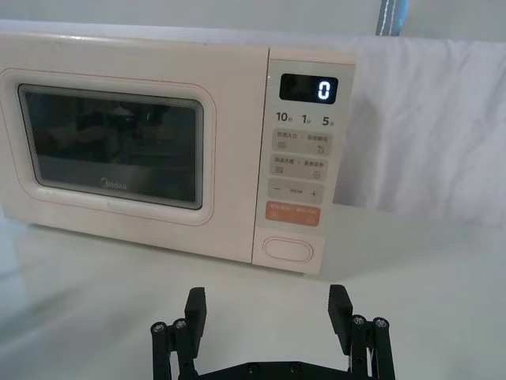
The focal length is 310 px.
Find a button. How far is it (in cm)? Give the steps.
Position in the image: (286, 249)
Edges: (264, 246), (312, 253)
Size in the image = √((312 − 264)² + (253 − 246)²) = 49 px
True size ≈ 5.6 cm
Distance from the camera = focal length × true size / size in the image = 310 × 5.6 / 49 = 35.4 cm
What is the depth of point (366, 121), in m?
0.597
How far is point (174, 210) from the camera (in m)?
0.370
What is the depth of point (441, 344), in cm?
30.3
